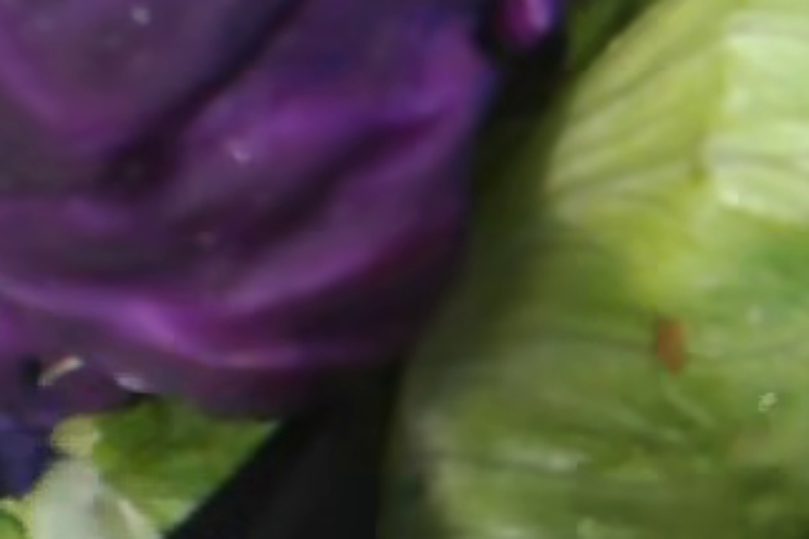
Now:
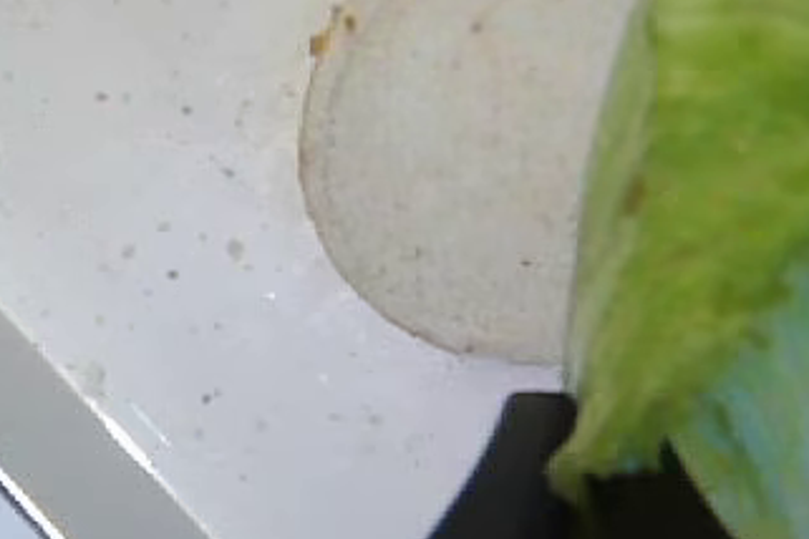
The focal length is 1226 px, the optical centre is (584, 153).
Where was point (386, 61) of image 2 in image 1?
out of view
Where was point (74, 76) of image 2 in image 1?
out of view
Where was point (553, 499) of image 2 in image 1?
on the gripper
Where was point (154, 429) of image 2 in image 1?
out of view
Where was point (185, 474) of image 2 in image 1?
out of view
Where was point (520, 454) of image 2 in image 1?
on the gripper
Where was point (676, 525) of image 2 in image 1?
on the gripper
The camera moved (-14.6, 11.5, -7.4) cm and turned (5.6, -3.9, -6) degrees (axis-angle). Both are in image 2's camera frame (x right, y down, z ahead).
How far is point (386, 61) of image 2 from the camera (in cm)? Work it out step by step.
Match in image 1: out of view, so can't triangulate
Depth by eye ≈ 23.4 cm
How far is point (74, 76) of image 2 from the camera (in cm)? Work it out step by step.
Match in image 1: out of view, so can't triangulate
Depth by eye ≈ 25.6 cm
